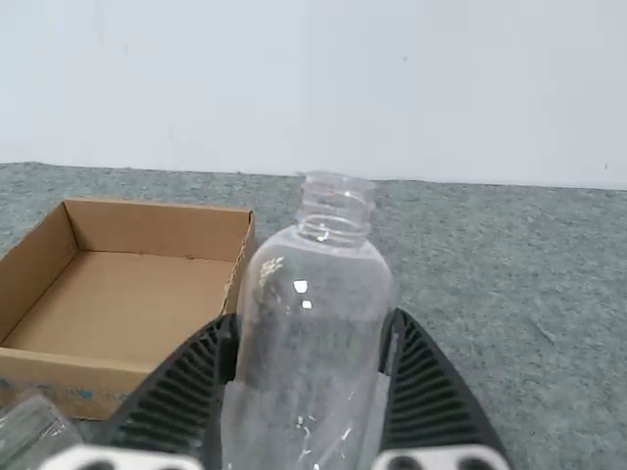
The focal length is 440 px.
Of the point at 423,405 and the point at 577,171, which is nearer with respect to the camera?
the point at 423,405

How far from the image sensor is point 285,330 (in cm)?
12.2

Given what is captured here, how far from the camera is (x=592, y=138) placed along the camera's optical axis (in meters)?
0.47

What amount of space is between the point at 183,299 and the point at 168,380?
0.855ft

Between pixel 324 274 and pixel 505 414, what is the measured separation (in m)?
0.21

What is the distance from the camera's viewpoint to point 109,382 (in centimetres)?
23.9

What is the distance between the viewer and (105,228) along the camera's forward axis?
1.207 ft

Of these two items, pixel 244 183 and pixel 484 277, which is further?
pixel 244 183

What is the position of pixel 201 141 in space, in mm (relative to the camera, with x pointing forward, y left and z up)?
(486, 134, 103)

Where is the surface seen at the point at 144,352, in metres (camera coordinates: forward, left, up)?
(0.302, 0.122, -0.080)

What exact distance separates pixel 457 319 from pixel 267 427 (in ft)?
0.79

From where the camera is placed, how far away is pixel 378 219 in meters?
0.44

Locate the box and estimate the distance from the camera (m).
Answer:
[158, 214], 0.354 m

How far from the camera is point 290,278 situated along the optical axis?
0.12 m

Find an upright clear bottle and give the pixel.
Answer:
[323,265]

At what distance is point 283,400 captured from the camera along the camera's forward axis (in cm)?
12.6

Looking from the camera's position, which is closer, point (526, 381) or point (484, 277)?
point (526, 381)

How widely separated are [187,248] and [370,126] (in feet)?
0.75

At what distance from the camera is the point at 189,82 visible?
0.45 m
